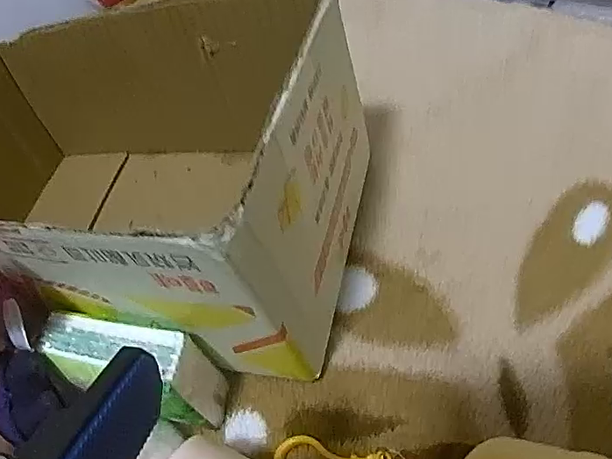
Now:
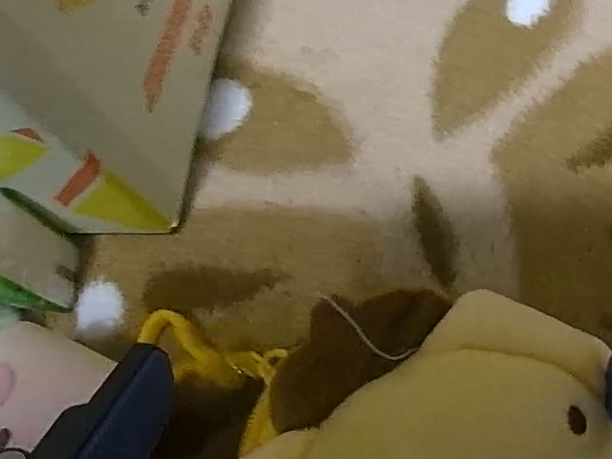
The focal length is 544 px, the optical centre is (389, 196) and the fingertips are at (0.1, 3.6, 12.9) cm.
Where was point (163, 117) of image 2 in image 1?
[321, 297]
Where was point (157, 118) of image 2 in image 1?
[318, 299]
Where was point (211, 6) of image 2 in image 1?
[350, 207]
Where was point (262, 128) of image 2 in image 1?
[386, 310]
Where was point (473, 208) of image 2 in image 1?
[541, 382]
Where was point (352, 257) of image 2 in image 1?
[453, 411]
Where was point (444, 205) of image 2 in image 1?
[520, 380]
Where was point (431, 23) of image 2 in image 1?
[516, 237]
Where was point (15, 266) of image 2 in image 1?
[191, 393]
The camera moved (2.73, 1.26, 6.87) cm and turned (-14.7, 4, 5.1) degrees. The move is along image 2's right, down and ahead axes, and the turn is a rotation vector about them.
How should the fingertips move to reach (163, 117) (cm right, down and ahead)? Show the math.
In image 1: (321, 297)
Lens distortion: too large to triangulate
Estimated depth ≈ 15.8 cm
Right of the camera ≈ -7.1 cm
Down from the camera ≈ -2.5 cm
Offset = (right, down, depth) − fingertips = (-7.1, -2.5, 15.8) − (0.1, 3.6, 12.9) = (-7.2, -6.1, 2.9) cm
Between the fingers? no
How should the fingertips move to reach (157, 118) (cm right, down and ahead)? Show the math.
In image 1: (318, 299)
Lens distortion: too large to triangulate
Estimated depth ≈ 15.5 cm
Right of the camera ≈ -7.1 cm
Down from the camera ≈ -2.4 cm
Offset = (right, down, depth) − fingertips = (-7.1, -2.4, 15.5) − (0.1, 3.6, 12.9) = (-7.2, -6.0, 2.6) cm
Between the fingers? no
